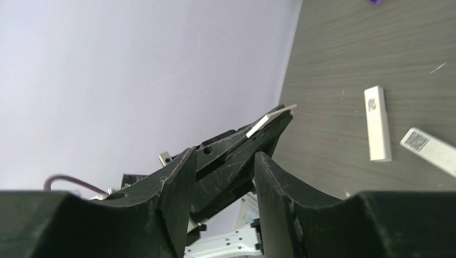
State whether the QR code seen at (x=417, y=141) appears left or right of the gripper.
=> Right.
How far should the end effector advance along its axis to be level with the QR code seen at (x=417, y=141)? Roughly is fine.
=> About 16 centimetres.
